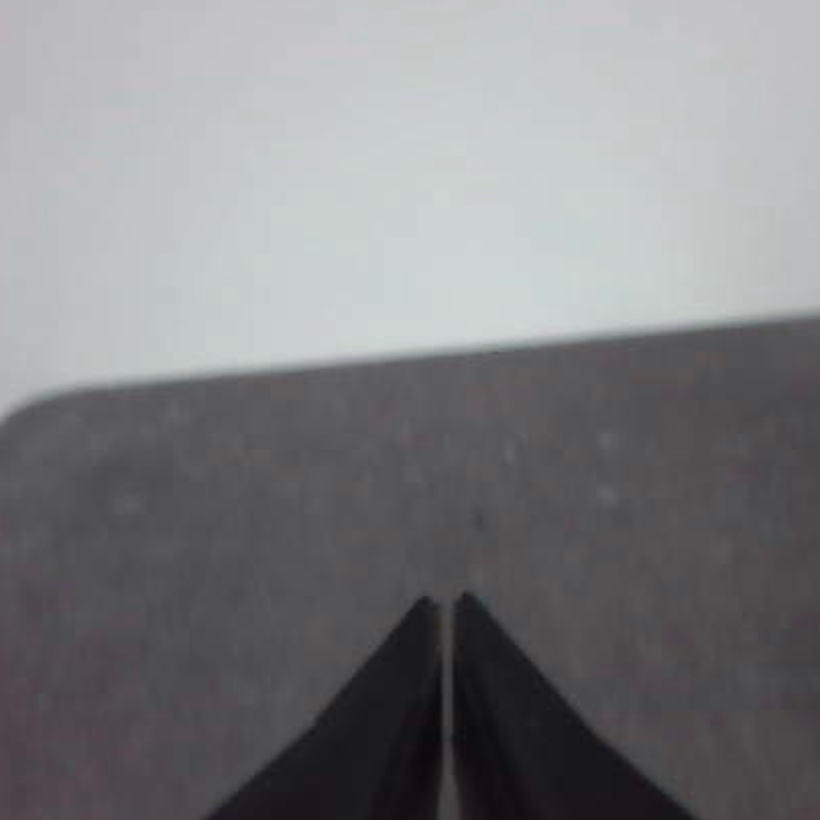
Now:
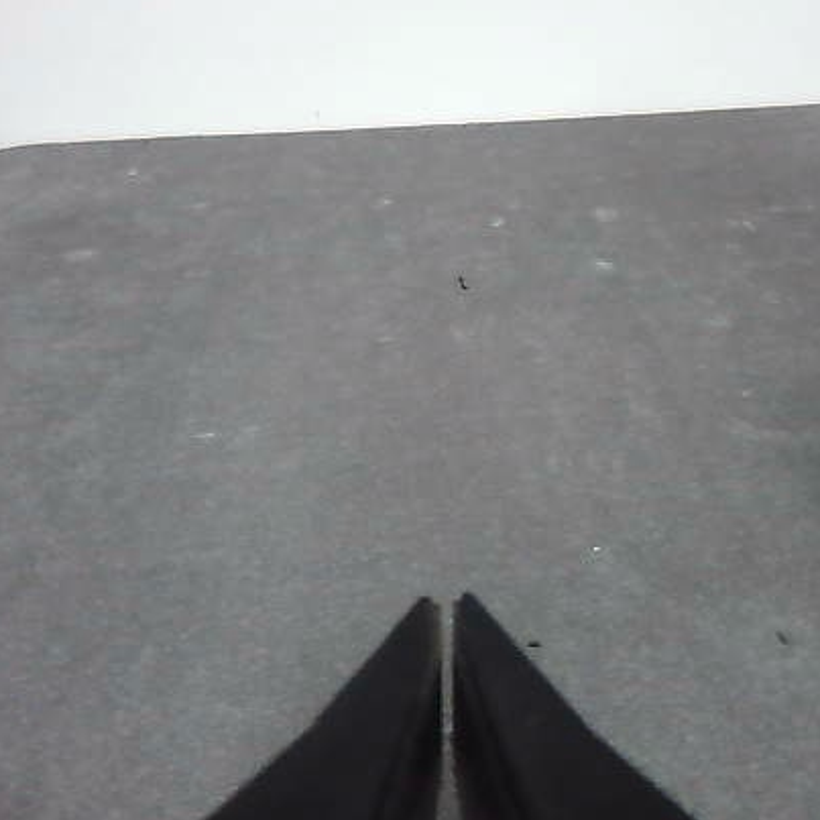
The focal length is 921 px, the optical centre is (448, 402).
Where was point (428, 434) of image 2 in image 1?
hidden
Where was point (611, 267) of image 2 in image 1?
[616, 498]
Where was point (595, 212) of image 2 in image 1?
[600, 440]
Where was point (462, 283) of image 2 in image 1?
[479, 520]
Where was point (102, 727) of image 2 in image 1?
out of view
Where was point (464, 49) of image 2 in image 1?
[474, 289]
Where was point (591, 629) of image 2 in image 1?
out of view
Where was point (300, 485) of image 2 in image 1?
hidden
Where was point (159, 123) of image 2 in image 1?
[200, 365]
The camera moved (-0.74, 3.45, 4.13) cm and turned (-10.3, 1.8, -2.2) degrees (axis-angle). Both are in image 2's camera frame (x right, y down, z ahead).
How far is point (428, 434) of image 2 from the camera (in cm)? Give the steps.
In image 1: hidden, so can't triangulate
Depth ≈ 36.3 cm
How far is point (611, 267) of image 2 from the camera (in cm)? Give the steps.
In image 1: (616, 498)
Lens distortion: small
With the camera's turn undone = (616, 498) rotated by (10.3, -1.8, 2.2) degrees = (585, 338)
Disparity in y = 338 - 267 = 71 px
Pixels from centre = 338 - 402 = -64 px
Depth = (focal length * move down - pixels from centre * move ahead) / disparity = (921 * 3.45 - (-64) * 4.13) / 71 = (3177.45 - (-264.32)) / 71 = 3441.77 / 71 = 48.5 cm
